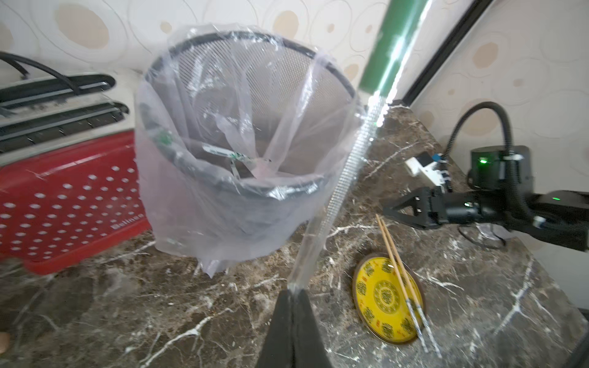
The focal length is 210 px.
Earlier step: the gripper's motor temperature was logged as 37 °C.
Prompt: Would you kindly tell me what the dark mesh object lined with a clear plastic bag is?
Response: It looks like a mesh waste bin.

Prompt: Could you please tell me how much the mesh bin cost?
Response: Can't tell from the photo.

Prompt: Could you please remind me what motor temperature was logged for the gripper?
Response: The gripper's motor temperature was logged as 37 °C.

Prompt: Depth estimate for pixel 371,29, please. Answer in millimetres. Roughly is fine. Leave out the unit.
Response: 509

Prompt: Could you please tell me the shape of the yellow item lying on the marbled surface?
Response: Round, like a disc.

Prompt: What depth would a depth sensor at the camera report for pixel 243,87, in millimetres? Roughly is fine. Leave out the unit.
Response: 312

